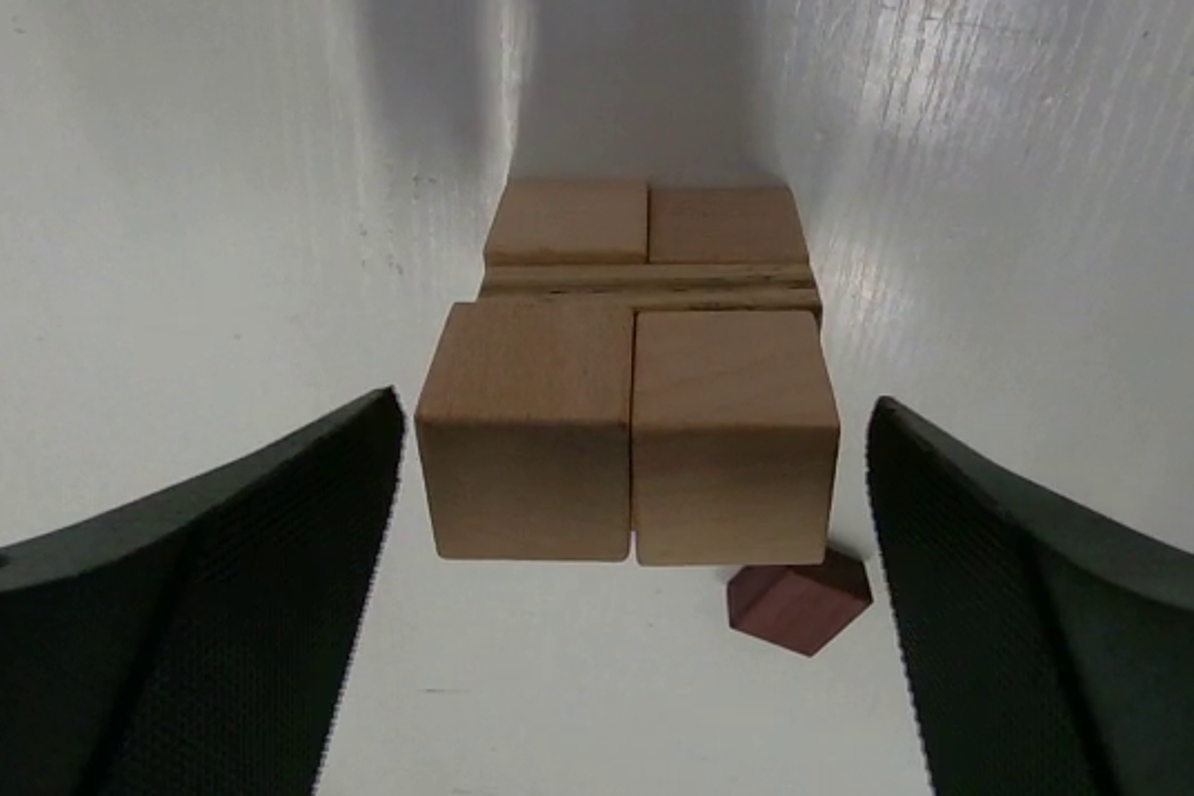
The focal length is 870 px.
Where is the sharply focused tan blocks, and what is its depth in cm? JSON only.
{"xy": [623, 432], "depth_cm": 12.2}
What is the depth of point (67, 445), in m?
0.226
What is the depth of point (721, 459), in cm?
12.4
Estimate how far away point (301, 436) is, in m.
0.120
